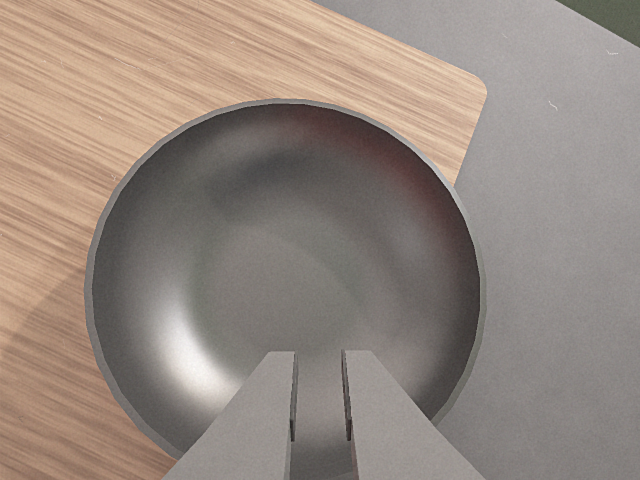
For the log: distance between the point at (x=352, y=315) and the bowl at (x=281, y=273)? Tell me briefly.
Answer:
Straight line: 41 millimeters.
For this photo, is the point at (x=435, y=104) or the bowl at (x=281, y=273) closer to the camera? Tell me briefly.
Answer:
The bowl at (x=281, y=273) is the nearer one.
Estimate how far from the lens the point at (x=74, y=110) is. Tell me briefly.
Answer:
About 234 millimeters.
Is the point at (x=308, y=182) less than 600 millimeters out from the lens? (Y/N)
Answer:
Y
For this image, determine the depth of the point at (x=563, y=93). Tell me briefly.
Answer:
Somewhere near 286 millimeters.
What's the depth of the point at (x=352, y=315) in this frame? Tell me briefly.
Answer:
Roughly 213 millimeters.
Could you estimate how far the point at (x=20, y=473) is from the camera? Tell me briefly.
Answer:
178 millimeters.
